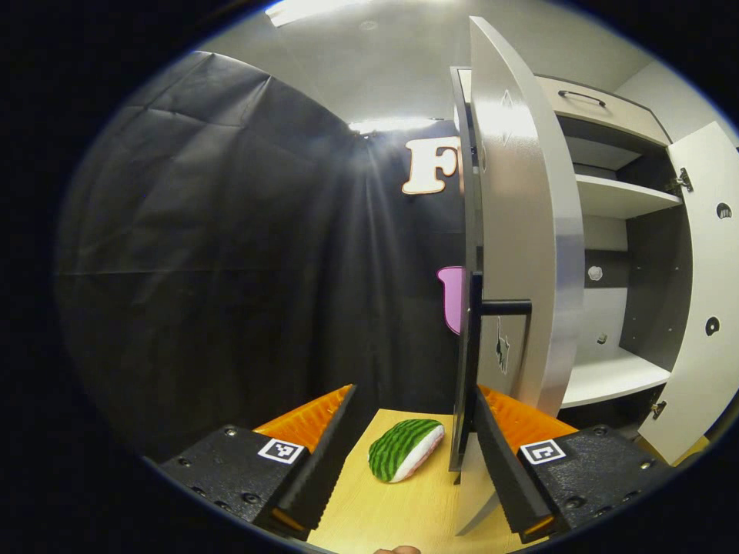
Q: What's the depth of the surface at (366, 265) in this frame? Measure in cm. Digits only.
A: 99.4
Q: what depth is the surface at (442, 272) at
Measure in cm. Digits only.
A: 91.9
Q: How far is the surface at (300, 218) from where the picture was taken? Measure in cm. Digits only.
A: 65.9
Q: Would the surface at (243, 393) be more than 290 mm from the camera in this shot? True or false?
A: true
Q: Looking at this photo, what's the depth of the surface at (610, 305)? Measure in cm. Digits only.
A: 43.9
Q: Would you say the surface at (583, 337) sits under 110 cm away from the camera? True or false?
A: true
